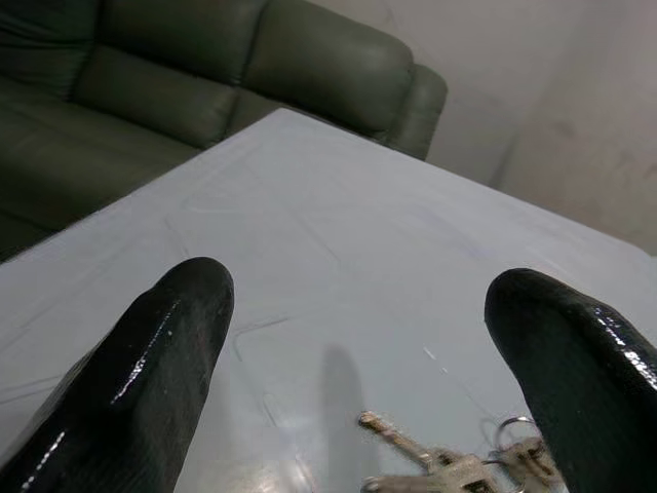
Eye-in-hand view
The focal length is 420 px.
If I'm looking through this camera, how far away is the keys at pixel (452, 467)? [cm] ~16.9 centimetres
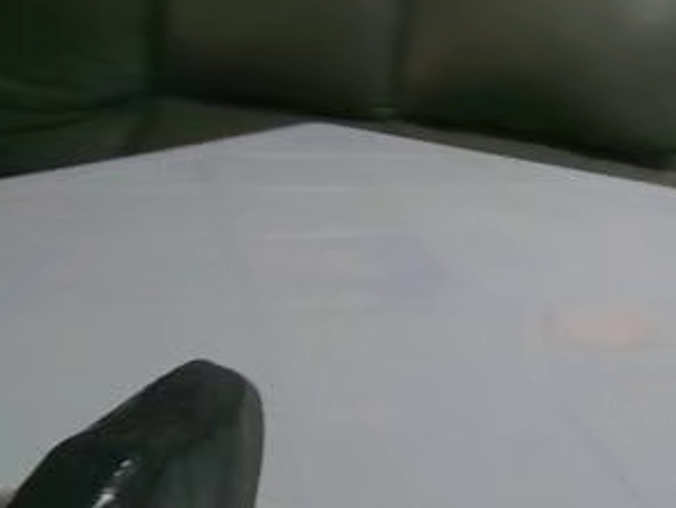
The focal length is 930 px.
If I'm looking through this camera, how far away is the point at (509, 435)? [cm] ~32.8 centimetres
